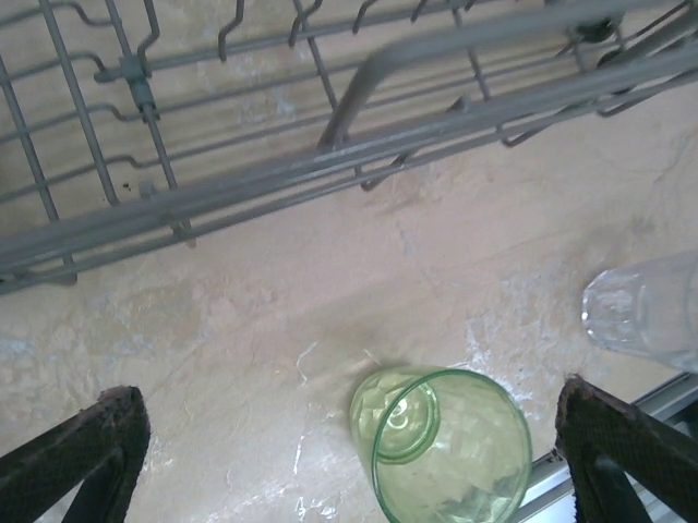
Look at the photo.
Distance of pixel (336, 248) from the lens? 11.5 in
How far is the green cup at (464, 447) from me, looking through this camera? 10.4 in
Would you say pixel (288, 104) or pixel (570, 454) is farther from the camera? Pixel (288, 104)
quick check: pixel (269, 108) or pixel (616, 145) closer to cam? Pixel (269, 108)
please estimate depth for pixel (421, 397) 11.5 in
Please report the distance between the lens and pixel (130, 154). 10.6 in
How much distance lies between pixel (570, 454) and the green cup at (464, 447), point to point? 7.6 in
